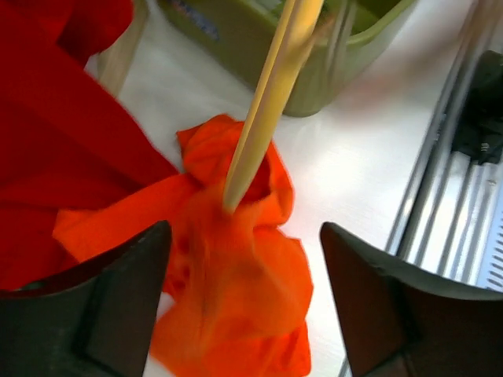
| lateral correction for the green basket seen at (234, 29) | Left. |
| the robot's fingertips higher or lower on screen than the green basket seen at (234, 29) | Lower. |
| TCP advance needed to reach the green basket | 29 cm. |
